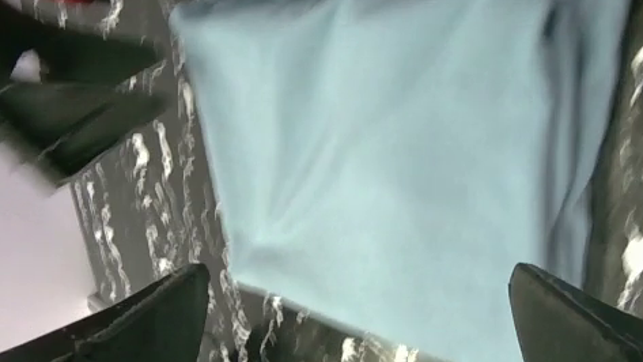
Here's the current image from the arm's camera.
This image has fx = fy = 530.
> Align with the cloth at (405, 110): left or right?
right
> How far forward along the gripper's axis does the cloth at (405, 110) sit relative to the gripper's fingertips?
121 mm
